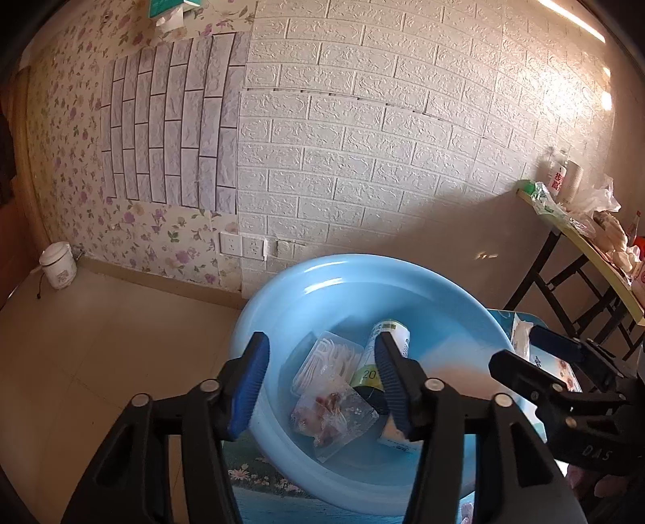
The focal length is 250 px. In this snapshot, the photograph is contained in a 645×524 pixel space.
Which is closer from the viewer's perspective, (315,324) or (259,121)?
(315,324)

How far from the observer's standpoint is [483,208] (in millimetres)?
656

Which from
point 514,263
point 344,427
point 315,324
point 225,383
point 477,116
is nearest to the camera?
point 225,383

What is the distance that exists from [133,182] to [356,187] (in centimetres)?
82.6

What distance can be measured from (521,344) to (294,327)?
0.35 meters

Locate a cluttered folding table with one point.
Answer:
[585,242]

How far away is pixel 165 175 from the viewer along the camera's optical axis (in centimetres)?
68.1

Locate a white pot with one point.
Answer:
(59, 266)

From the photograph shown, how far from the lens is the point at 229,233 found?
0.81 meters

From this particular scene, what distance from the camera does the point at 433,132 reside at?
0.55 meters

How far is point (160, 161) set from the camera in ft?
2.13

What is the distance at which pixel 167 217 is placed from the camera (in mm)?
785

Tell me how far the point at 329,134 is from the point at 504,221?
0.64 metres

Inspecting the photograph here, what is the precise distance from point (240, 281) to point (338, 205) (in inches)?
19.04

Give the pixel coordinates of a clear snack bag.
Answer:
(335, 419)

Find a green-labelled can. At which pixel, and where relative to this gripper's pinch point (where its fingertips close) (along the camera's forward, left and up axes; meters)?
[367,373], offset (0.080, -0.042, -0.056)

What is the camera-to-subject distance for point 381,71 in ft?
1.52

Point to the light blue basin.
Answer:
[282,306]

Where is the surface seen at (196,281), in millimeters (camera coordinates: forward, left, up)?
(965, 539, -33)

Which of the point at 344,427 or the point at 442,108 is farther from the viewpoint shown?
the point at 442,108

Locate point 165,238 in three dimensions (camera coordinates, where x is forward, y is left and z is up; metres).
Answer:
(0.841, 0.622, 0.141)

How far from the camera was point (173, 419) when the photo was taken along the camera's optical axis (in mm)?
62
